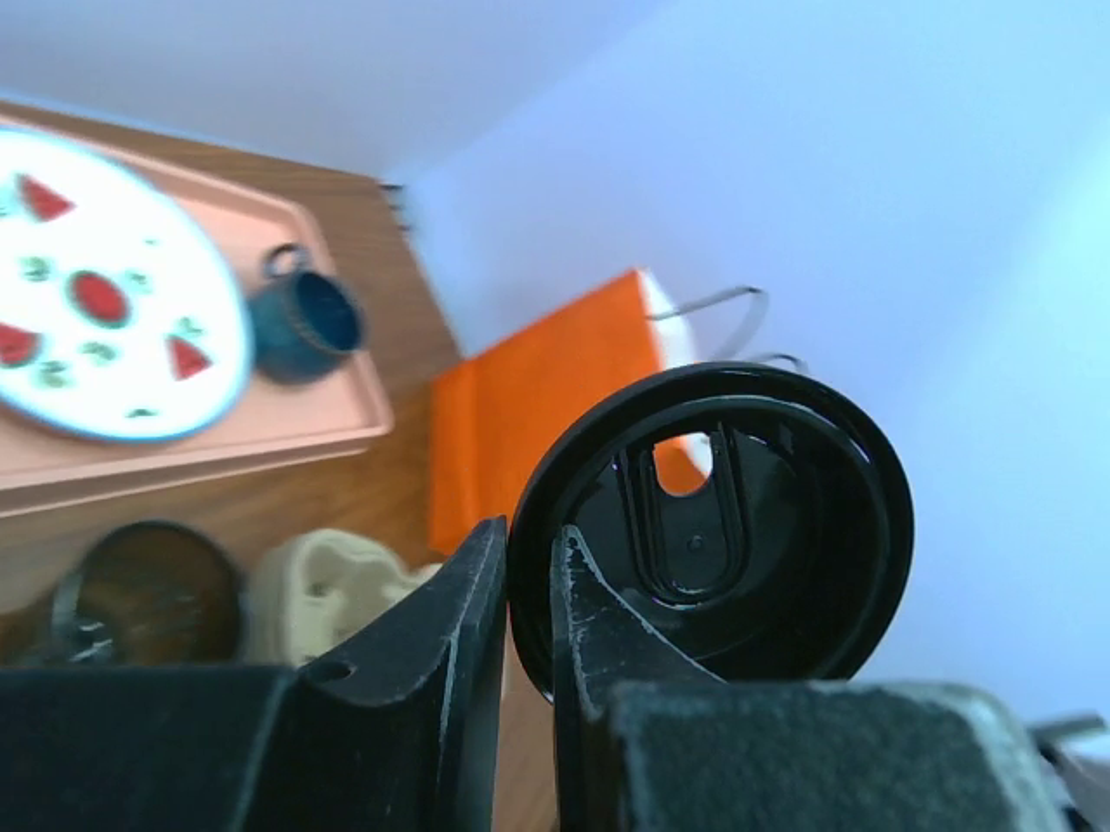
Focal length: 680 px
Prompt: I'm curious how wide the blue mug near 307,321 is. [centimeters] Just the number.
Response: 8.8

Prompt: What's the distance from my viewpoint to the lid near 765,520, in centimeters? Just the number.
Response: 15.4

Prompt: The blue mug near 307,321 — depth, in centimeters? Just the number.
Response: 52.9

